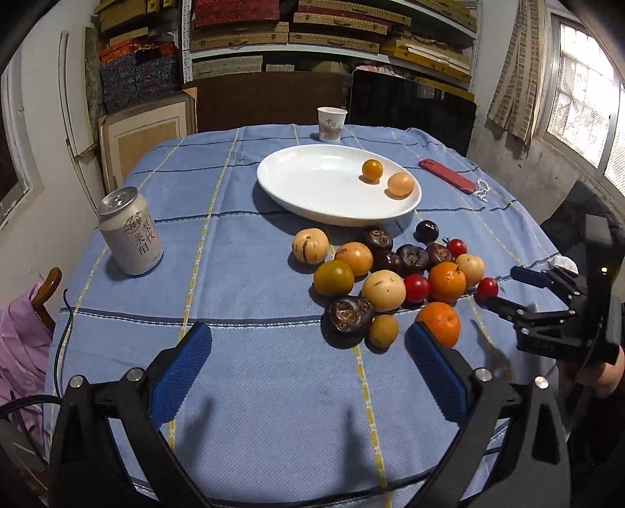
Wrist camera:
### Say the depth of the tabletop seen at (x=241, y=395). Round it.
about 16 cm

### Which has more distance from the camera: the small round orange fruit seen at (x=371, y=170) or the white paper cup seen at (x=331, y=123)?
the white paper cup

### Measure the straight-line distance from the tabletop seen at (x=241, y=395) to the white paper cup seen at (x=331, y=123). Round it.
about 56 cm

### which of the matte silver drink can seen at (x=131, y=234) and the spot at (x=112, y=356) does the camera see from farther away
the matte silver drink can seen at (x=131, y=234)

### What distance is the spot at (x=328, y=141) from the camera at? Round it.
about 55 cm

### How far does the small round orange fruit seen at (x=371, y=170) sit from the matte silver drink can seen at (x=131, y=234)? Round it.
about 36 cm

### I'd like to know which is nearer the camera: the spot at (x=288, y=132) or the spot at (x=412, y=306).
the spot at (x=412, y=306)

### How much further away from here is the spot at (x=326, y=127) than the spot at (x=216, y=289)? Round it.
about 29 cm

